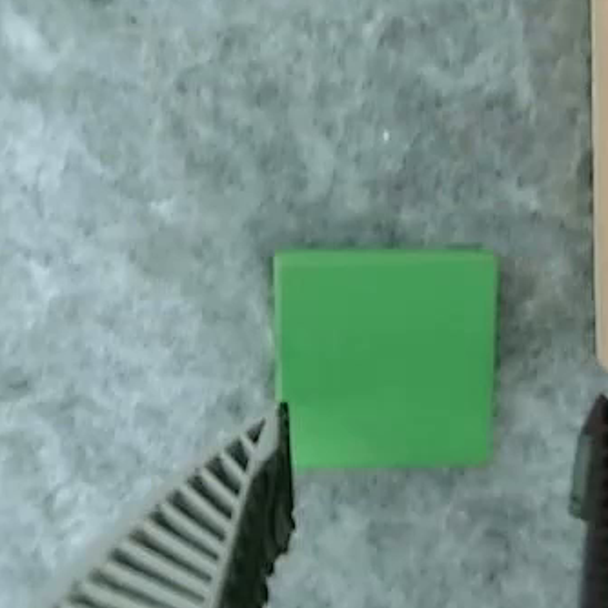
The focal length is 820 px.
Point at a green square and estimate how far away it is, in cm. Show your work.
Location: (386, 359)
Endpoints: (275, 359), (496, 359)
Span in pixels = 496 - 275 = 221 px
True span: about 3.6 cm
Distance = focal length * true span / span in pixels = 820 * 3.6 / 221 = 13.4 cm
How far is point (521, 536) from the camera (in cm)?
15.0
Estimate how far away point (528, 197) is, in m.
0.136
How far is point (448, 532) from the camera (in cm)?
14.9
